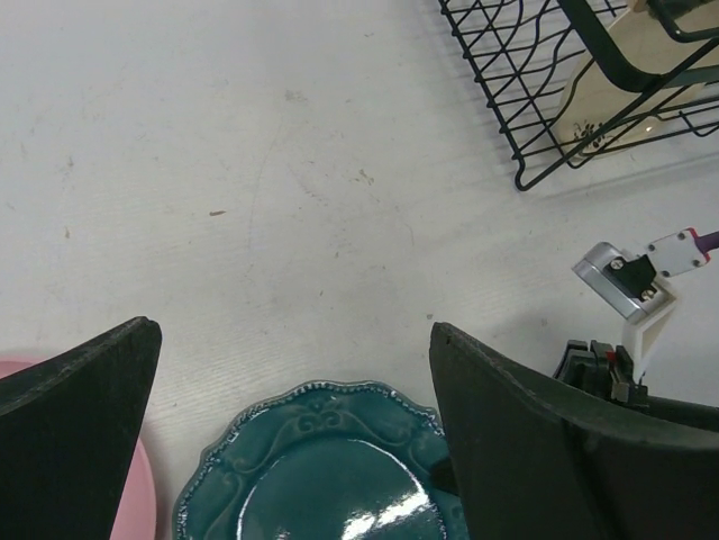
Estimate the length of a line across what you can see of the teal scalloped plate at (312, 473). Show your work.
Actual size ≈ 15.6 cm
Edges: (201, 460), (436, 460)
Size in the image = 436 − 201 = 235 px
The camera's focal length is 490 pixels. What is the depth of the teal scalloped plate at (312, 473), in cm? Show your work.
Distance from the camera = focal length × actual size / size in the image = 490 × 15.6 / 235 = 32.5 cm
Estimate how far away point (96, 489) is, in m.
0.108
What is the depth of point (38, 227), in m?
0.369
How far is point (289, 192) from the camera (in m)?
0.398
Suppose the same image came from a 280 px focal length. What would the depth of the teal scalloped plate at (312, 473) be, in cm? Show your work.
Distance from the camera = focal length × actual size / size in the image = 280 × 15.6 / 235 = 18.6 cm
